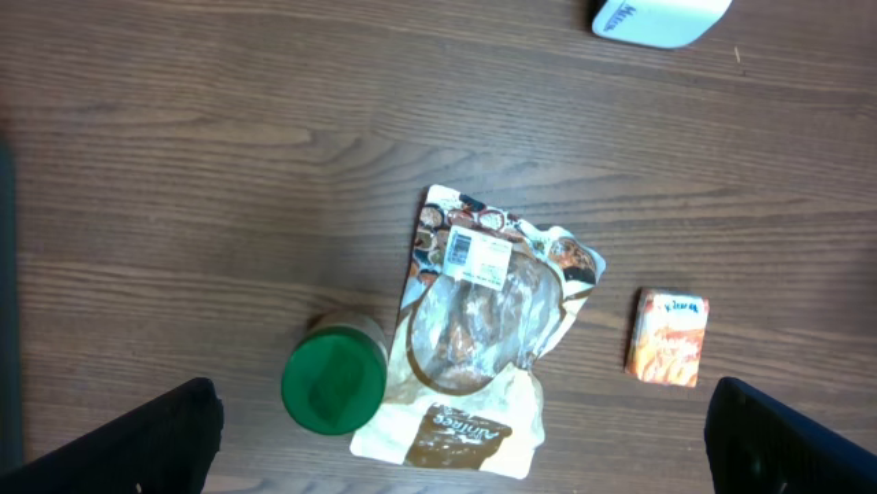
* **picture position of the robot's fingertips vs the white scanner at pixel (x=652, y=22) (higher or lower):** lower
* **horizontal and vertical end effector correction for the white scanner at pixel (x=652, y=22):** 165 mm right, 78 mm up
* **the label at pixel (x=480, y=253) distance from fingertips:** 248 mm
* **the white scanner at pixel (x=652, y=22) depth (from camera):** 344 mm
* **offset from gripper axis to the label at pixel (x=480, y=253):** 30 mm right, 81 mm down
